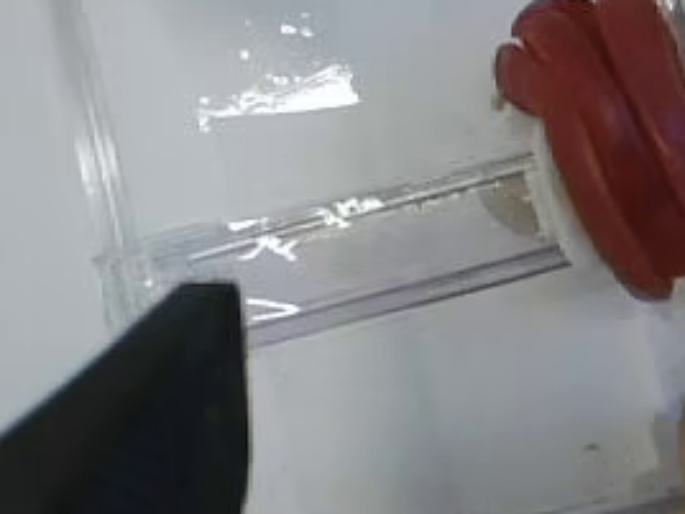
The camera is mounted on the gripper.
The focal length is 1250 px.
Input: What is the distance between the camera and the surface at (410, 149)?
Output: 36.2 cm.
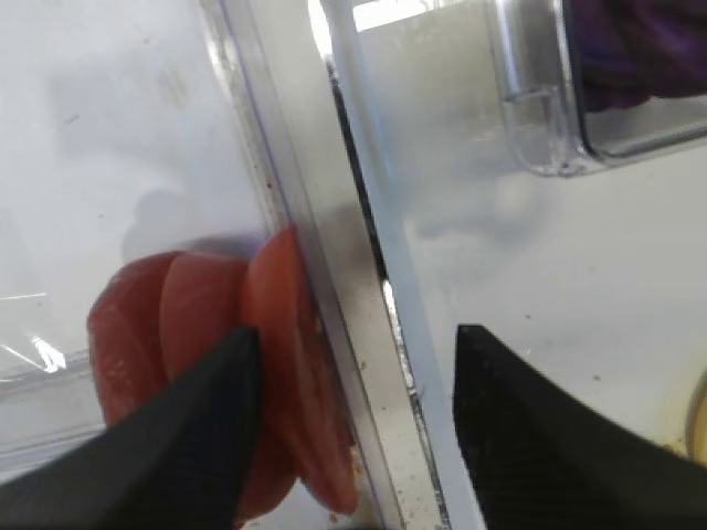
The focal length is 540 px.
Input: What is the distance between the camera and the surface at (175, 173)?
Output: 17.4 cm.
